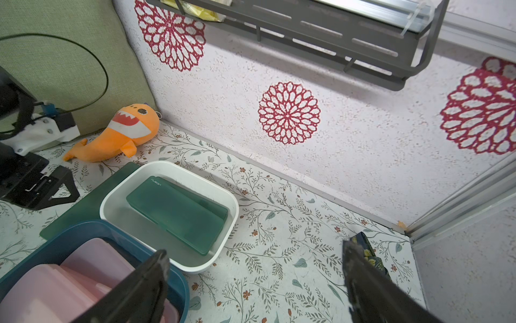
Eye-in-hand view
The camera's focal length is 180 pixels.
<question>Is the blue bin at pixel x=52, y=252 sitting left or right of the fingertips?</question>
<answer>I'm going with left.</answer>
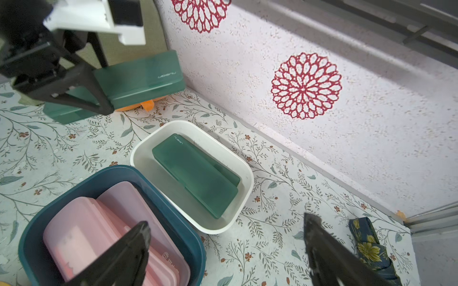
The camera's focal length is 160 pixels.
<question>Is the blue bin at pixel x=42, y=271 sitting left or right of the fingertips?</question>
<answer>I'm going with left.</answer>
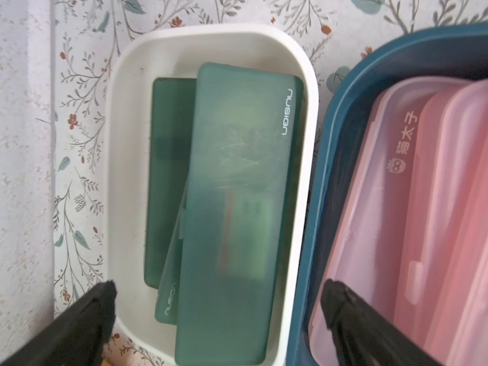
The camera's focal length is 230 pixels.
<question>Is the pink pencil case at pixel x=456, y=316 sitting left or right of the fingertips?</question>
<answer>I'm going with right.</answer>
